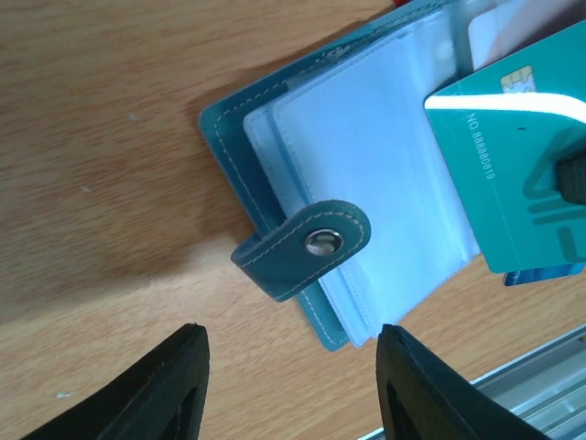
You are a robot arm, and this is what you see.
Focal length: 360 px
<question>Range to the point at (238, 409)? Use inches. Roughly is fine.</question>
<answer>It's 6 inches away.</answer>
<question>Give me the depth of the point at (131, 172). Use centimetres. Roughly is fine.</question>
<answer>Its depth is about 10 centimetres.</answer>
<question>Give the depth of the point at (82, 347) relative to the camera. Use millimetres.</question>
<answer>The depth is 114 millimetres.</answer>
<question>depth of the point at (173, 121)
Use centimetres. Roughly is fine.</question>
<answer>Roughly 10 centimetres from the viewpoint.</answer>
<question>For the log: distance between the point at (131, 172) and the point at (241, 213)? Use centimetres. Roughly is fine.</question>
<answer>Estimated: 3 centimetres.</answer>
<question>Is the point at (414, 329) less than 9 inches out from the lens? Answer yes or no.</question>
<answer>Yes.</answer>
